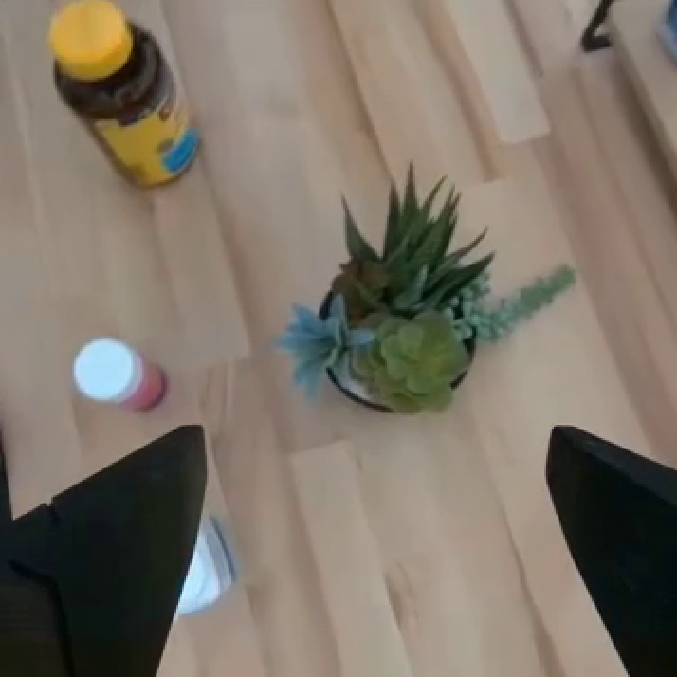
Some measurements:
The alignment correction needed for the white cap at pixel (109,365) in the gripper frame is 14.6 cm left and 9.0 cm down.
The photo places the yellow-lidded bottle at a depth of 38.7 cm.
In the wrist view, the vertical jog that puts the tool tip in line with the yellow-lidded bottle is 7.2 cm up.
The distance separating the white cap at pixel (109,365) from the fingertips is 30.9 cm.
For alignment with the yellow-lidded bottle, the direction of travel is left.
